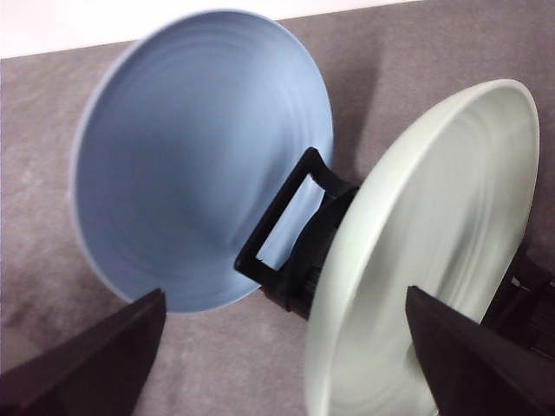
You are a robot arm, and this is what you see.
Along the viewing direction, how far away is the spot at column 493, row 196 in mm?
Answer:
About 243 mm
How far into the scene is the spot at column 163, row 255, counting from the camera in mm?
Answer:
About 259 mm
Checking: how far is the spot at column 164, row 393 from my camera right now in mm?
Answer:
About 332 mm
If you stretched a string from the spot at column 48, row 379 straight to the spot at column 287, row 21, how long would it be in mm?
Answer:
About 456 mm
